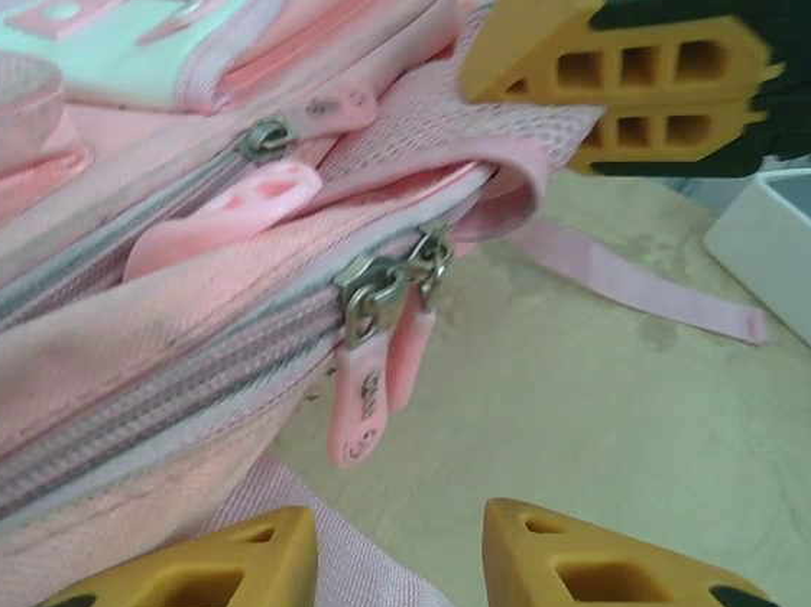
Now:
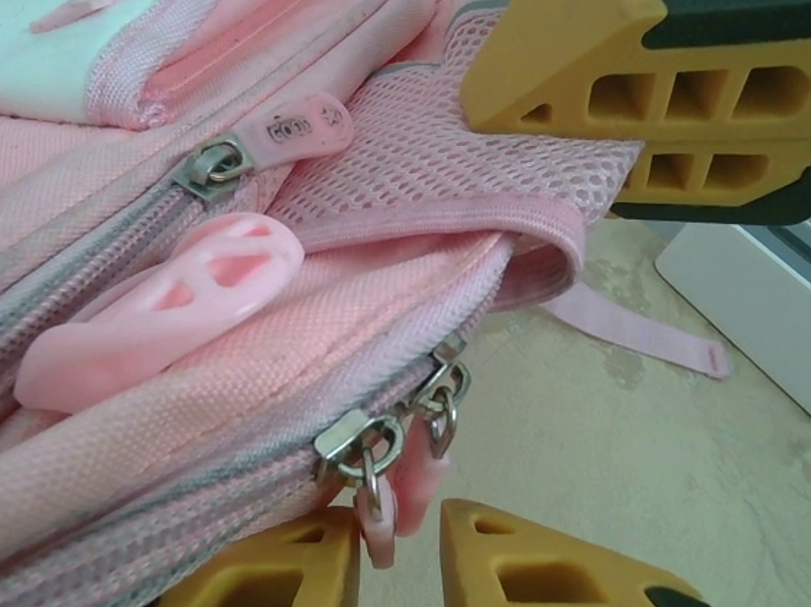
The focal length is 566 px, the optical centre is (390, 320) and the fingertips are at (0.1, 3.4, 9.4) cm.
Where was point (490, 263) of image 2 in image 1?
[467, 180]
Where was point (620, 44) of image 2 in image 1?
[572, 28]
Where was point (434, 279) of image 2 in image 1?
[422, 192]
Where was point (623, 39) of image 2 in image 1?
[573, 24]
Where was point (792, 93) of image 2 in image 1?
[718, 61]
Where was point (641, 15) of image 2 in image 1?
[584, 5]
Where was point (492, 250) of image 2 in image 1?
[468, 172]
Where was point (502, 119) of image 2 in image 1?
[490, 92]
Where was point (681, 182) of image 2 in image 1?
[645, 142]
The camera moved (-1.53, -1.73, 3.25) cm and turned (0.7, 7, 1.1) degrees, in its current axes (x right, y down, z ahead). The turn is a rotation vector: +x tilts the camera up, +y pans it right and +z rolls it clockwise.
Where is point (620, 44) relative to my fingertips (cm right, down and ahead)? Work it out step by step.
Match in image 1: (572, 28)
Lens distortion: small
Without the rotation = (572, 28) rotated by (-0.7, -7, -1.1) degrees = (492, 43)
Shift in x = 492 − 620 = -128 px
Pixels from centre = 492 − 390 = 102 px
Depth = (focal length × move right − pixels from centre × move ahead) ÷ shift = (566 × (-1.53) − 102 × 3.25) ÷ (-128) = (-865.98 − 331.5) ÷ (-128) = -1197.48 ÷ (-128) = 9.4 cm
Right of the camera = (x − centre x) × depth ÷ focal length = (620 − 390) × 9.4 ÷ 566 = 3.8 cm
Down from the camera = (y − centre y) × depth ÷ focal length = (44 − 320) × 9.4 ÷ 566 = -4.6 cm
Offset = (right, down, depth) − fingertips = (3.8, -4.6, 9.4) − (0.1, 3.4, 9.4) = (3.7, -8.0, 0.0) cm
Would closing now pinch that exact spot? no
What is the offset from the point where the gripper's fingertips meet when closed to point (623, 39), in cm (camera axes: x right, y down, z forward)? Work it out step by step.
Match in image 1: (573, 24)
Lens distortion: small
Without the rotation = (573, 24) rotated by (-0.7, -7, -1.1) degrees = (493, 39)
Shift in x = 493 − 623 = -130 px
Pixels from centre = 493 − 390 = 103 px
Depth = (focal length × move right − pixels from centre × move ahead) ÷ shift = (566 × (-1.53) − 103 × 3.25) ÷ (-130) = (-865.98 − 334.75) ÷ (-130) = -1200.73 ÷ (-130) = 9.2 cm
Right of the camera = (x − centre x) × depth ÷ focal length = (623 − 390) × 9.2 ÷ 566 = 3.8 cm
Down from the camera = (y − centre y) × depth ÷ focal length = (39 − 320) × 9.2 ÷ 566 = -4.6 cm
Offset = (right, down, depth) − fingertips = (3.8, -4.6, 9.2) − (0.1, 3.4, 9.4) = (3.7, -8.0, -0.2) cm
Would closing now pinch that exact spot? no
